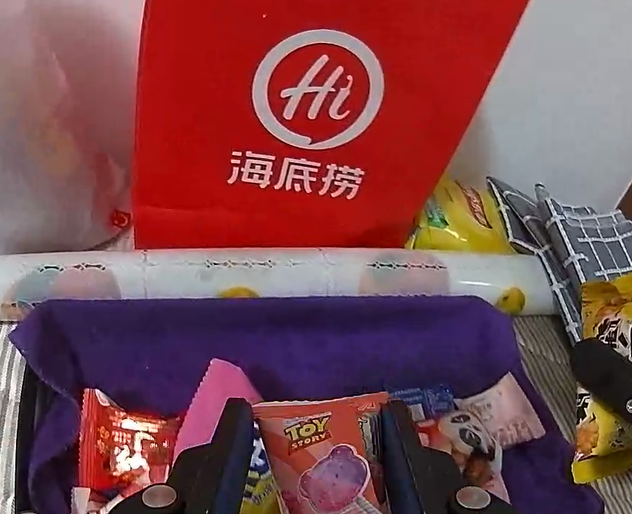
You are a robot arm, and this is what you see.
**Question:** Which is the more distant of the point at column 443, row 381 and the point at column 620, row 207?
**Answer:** The point at column 620, row 207.

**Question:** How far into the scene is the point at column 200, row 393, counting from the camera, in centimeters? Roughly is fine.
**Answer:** The camera is 21cm from the point at column 200, row 393.

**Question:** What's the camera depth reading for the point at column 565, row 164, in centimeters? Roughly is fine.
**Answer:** I'd say 53cm.

